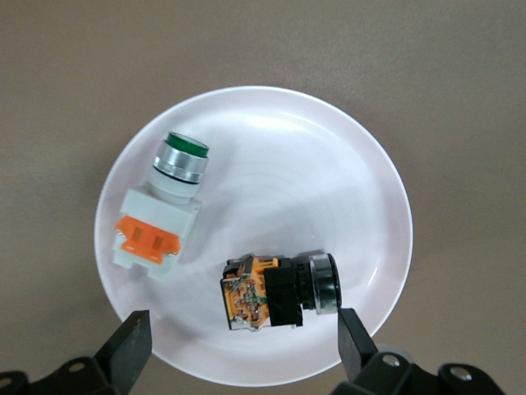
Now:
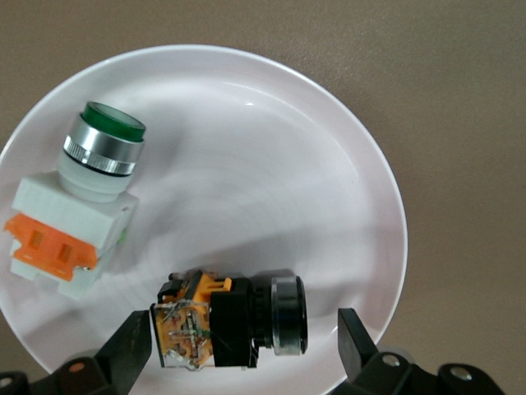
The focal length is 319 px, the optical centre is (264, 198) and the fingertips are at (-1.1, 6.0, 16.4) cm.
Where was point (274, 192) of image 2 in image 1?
[304, 190]
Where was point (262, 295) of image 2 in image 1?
[303, 268]
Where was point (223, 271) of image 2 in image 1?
[269, 254]
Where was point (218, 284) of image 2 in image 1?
[267, 263]
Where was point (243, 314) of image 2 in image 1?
[291, 282]
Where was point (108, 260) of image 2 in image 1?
[183, 250]
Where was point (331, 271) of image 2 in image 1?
[354, 248]
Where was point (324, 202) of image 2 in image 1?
[344, 195]
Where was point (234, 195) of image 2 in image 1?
[274, 194]
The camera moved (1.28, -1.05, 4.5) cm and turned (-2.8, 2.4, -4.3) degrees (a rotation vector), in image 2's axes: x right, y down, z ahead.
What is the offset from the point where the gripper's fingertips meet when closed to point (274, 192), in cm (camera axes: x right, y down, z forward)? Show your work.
Same point in image 1: (304, 190)
Lens distortion: small
With the camera's turn undone = (304, 190) rotated by (2.8, -2.4, 4.3) degrees = (292, 177)
Disparity in x = 292 − 274 = 18 px
Pixels from centre = 292 − 264 = 28 px
Depth = (focal length × move right − pixels from centre × move ahead) ÷ disparity = (319 × 1.28 − 28 × 4.5) ÷ 18 = (408.32 − 126) ÷ 18 = 282.32 ÷ 18 = 15.7 cm
Right of the camera = (x − centre x) × depth ÷ focal length = (274 − 264) × 15.7 ÷ 319 = 0.5 cm
Down from the camera = (y − centre y) × depth ÷ focal length = (192 − 198) × 15.7 ÷ 319 = -0.3 cm
Offset = (right, down, depth) − fingertips = (0.5, -0.3, 15.7) − (-1.1, 6.0, 16.4) = (1.6, -6.3, -0.7) cm
If I closed now, would that point be between the fingertips? no
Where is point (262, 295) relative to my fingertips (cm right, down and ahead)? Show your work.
Same point in image 1: (303, 268)
Lens distortion: small
With the camera's turn undone = (303, 268) rotated by (2.8, -2.4, 4.3) degrees = (285, 254)
Disparity in y = 254 − 295 = -41 px
Pixels from centre = 254 − 198 = 56 px
Depth = (focal length × move down − pixels from centre × move ahead) ÷ disparity = (319 × (-1.05) − 56 × 4.5) ÷ (-41) = (-334.95 − 252) ÷ (-41) = -586.95 ÷ (-41) = 14.3 cm
Right of the camera = (x − centre x) × depth ÷ focal length = (262 − 264) × 14.3 ÷ 319 = -0.1 cm
Down from the camera = (y − centre y) × depth ÷ focal length = (295 − 198) × 14.3 ÷ 319 = 4.3 cm
Offset = (right, down, depth) − fingertips = (-0.1, 4.3, 14.3) − (-1.1, 6.0, 16.4) = (1.0, -1.7, -2.1) cm
If I closed now, would that point be between the fingertips? no
